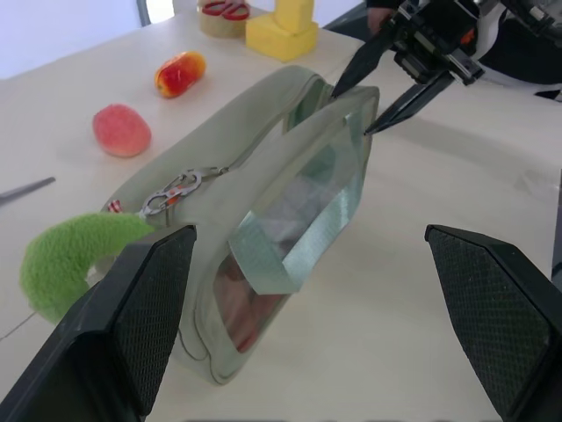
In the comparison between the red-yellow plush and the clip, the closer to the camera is the clip.
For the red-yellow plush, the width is 5 cm.
